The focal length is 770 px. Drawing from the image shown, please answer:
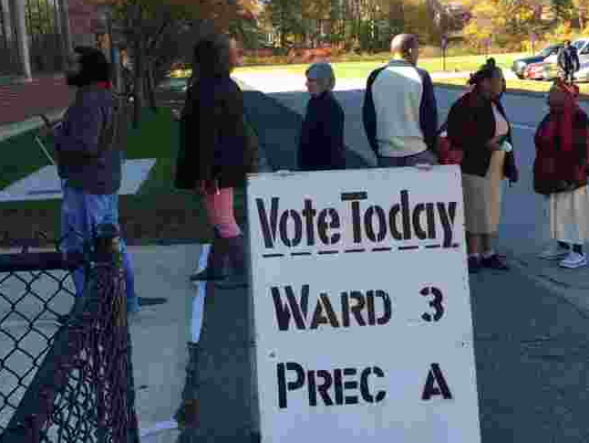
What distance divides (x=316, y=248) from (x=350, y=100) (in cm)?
2445

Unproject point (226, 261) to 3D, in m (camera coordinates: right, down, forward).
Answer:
(-0.55, 0.32, 6.23)

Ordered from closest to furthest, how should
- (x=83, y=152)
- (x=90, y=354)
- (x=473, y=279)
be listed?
(x=90, y=354), (x=83, y=152), (x=473, y=279)

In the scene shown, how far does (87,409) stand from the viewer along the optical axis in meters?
1.81

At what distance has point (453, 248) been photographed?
3155 mm

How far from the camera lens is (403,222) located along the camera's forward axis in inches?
123

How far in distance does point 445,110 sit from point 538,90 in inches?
284

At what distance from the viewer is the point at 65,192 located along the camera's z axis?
5.20m

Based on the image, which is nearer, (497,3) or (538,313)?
(538,313)

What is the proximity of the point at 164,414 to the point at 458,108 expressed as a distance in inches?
148

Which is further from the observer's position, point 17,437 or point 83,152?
point 83,152

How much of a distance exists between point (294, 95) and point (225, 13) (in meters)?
9.68

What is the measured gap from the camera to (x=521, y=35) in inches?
2858

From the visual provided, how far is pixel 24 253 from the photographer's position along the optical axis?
7.12 ft

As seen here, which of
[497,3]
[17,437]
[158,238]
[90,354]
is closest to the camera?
[17,437]

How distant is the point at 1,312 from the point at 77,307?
412 cm

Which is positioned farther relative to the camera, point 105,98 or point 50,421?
point 105,98

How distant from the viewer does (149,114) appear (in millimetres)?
24498

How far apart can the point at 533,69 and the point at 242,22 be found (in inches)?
631

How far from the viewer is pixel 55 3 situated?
2540cm

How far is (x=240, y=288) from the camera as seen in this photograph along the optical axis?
6005mm

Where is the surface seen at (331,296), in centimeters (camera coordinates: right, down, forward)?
(15, 30, 311)

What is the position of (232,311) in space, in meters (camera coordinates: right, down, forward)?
(-0.44, 0.64, 5.53)
